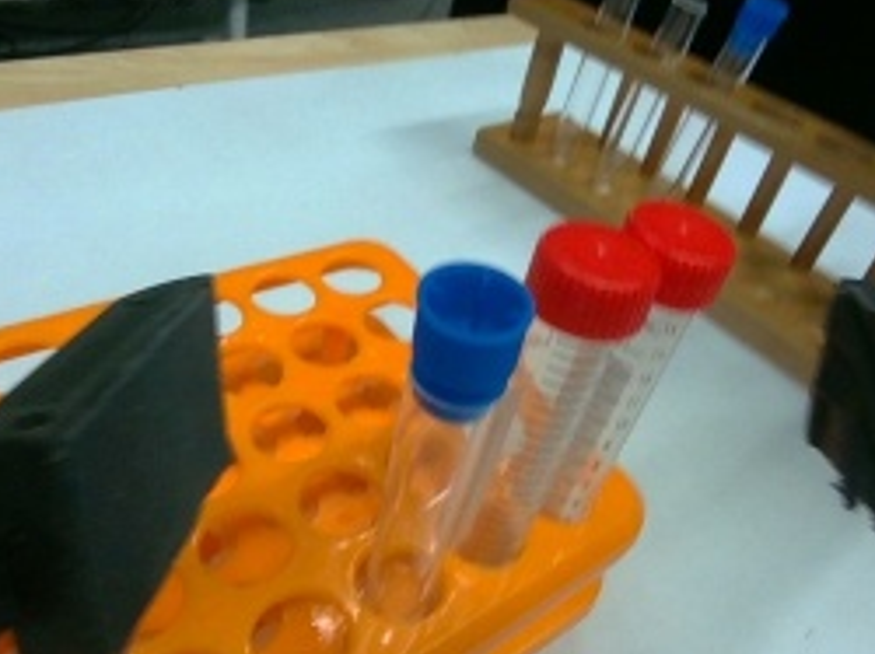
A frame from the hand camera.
- The blue cap at (477,306) is fixed in place; which horizontal direction should the orange rack at (260,638) be shifted to reach it?
- right
- i need to know: does the wooden rack at (771,306) go farther from the camera or closer to the camera when it's moved to the blue cap at (477,306)?
- closer
- is the orange rack at (260,638) down or up from the wooden rack at (771,306) in the frame
- down
- Which way does the wooden rack at (771,306) need to move, left or right, to be horizontally centred in the photo?
- left
